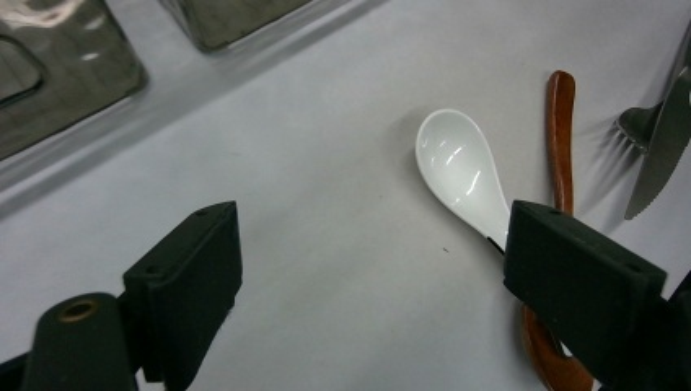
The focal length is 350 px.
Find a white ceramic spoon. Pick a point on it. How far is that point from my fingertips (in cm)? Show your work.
Where the fingertips would meet: at (377, 216), depth ≈ 11.2 cm
White ceramic spoon: at (463, 175), depth ≈ 18.1 cm
Ahead = object depth - fingertip depth = 18.1 - 11.2 = 6.9 cm
Right of the fingertips ≈ 5.1 cm
Down from the fingertips ≈ -1.7 cm
Total distance = √(ahead² + right² + down²) = √(6.9² + 5.1² + (-1.7)²) = 8.7 cm
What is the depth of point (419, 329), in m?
0.169
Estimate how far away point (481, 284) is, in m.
0.180
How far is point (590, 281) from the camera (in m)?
0.071
